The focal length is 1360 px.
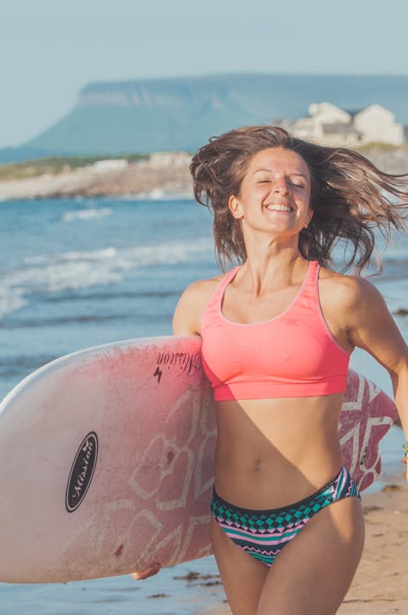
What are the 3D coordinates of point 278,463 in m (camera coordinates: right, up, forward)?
(0.18, -0.38, 3.37)

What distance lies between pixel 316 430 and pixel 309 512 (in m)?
0.20

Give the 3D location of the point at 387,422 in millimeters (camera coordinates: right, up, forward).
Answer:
(562, -351, 4196)

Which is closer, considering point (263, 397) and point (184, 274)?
point (263, 397)

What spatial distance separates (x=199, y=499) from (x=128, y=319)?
13.1m

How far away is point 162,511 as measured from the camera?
12.7 feet

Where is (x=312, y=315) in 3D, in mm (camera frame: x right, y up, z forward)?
(265, -19, 3341)

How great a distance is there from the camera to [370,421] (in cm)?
415

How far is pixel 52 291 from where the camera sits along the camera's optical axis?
912 inches

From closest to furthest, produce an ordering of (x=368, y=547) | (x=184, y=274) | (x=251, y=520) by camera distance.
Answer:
(x=251, y=520)
(x=368, y=547)
(x=184, y=274)

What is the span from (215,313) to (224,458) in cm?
37

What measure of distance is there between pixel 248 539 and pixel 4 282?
932 inches

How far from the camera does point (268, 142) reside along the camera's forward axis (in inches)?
144

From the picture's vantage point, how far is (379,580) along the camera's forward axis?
571 cm

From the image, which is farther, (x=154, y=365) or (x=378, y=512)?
(x=378, y=512)

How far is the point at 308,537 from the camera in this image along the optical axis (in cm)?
328

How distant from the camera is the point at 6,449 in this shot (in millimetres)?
3500

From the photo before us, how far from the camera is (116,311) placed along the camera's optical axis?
18.2 meters

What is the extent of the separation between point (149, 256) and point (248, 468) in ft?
97.1

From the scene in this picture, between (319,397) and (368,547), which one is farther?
(368,547)

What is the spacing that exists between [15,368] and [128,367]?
9.15 metres

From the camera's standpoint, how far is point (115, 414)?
3783mm

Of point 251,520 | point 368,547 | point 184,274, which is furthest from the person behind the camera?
point 184,274
